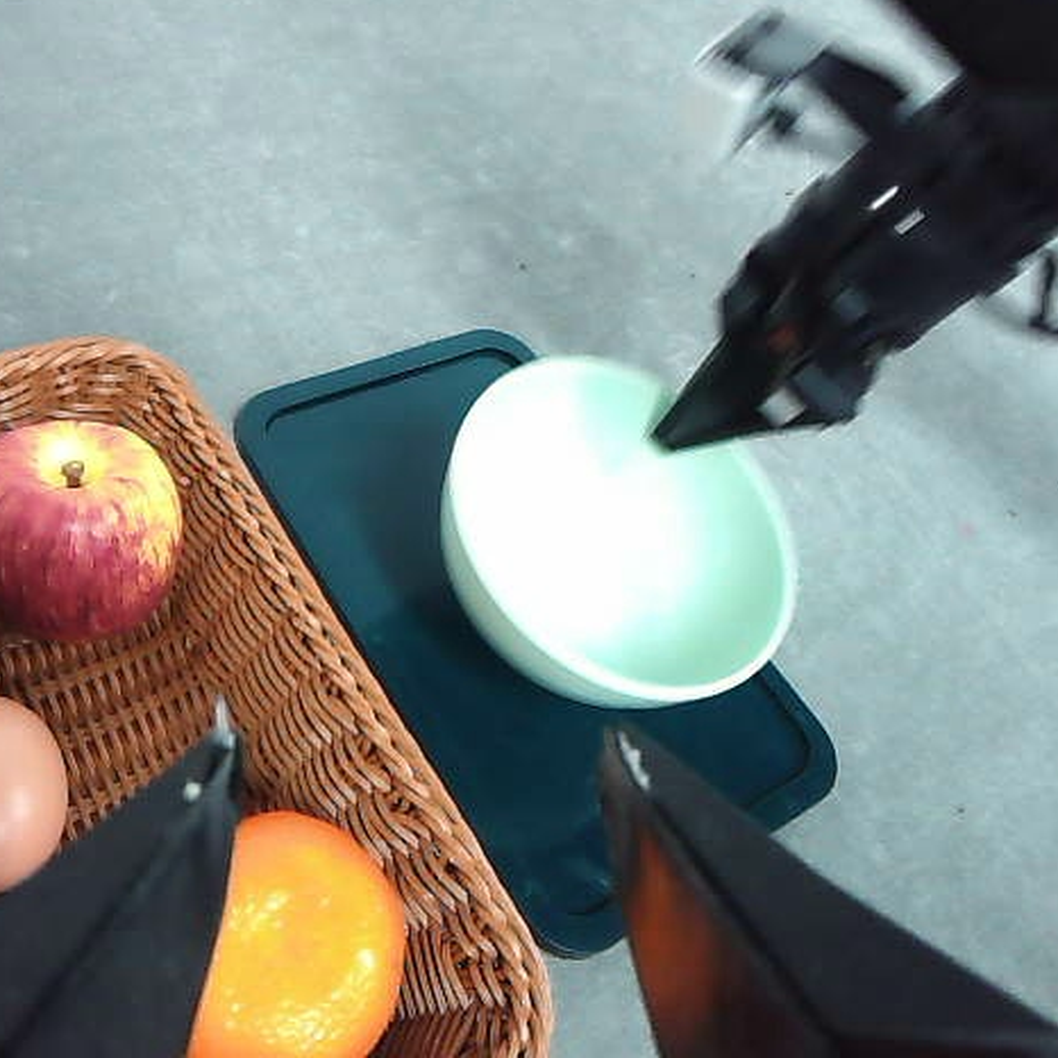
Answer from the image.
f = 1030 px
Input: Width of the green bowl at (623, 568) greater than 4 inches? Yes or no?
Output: Yes
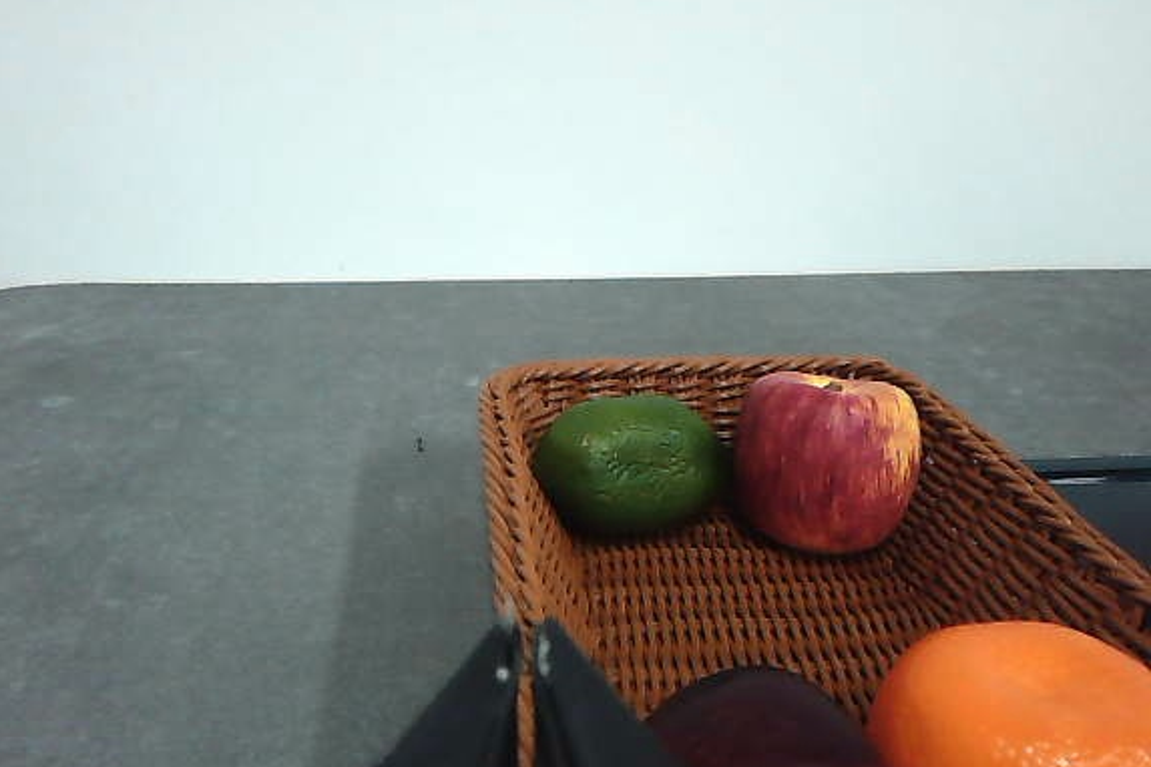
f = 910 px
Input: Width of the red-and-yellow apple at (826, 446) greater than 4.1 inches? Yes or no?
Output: No
